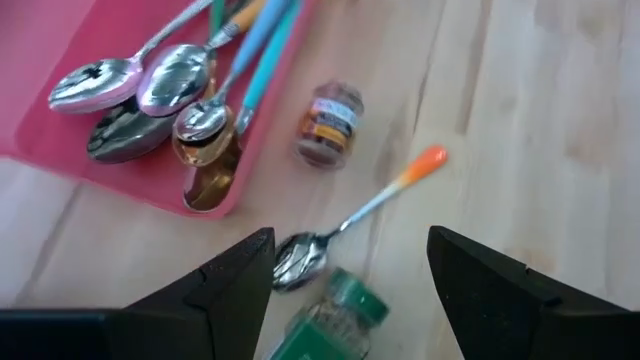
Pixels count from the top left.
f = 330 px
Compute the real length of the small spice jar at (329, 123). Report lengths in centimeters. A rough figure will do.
Roughly 6 cm
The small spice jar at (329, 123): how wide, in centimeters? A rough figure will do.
Roughly 4 cm
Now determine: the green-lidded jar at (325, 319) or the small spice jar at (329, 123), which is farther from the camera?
The small spice jar
